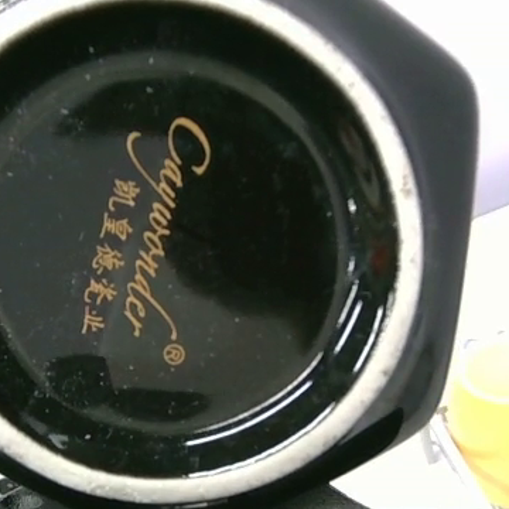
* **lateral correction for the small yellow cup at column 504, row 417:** Right
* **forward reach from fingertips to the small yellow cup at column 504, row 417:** 8.6 centimetres
